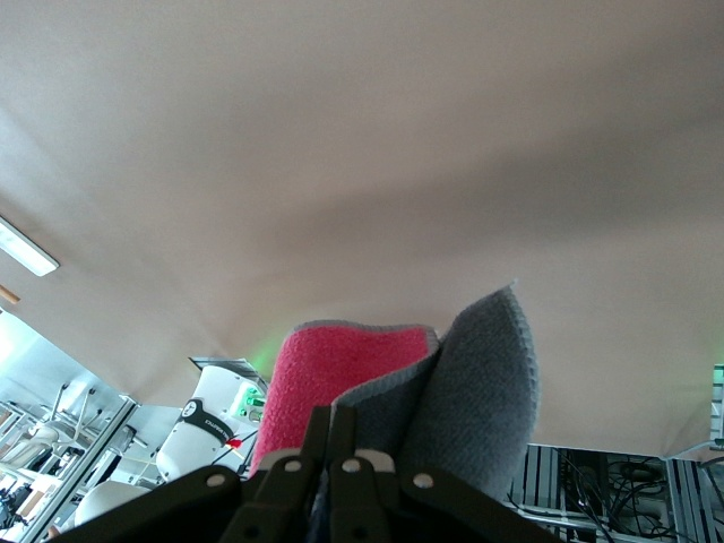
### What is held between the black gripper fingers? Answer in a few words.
Pink and grey cloth

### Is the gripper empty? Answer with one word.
No

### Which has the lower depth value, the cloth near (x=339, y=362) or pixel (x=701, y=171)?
the cloth near (x=339, y=362)

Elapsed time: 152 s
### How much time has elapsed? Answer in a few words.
152 seconds

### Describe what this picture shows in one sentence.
A black gripper holds up pink and grey fabric beneath a plain ceiling, with a white robot arm and metal framing at the lower left and a bundle of dark cables at the lower right.

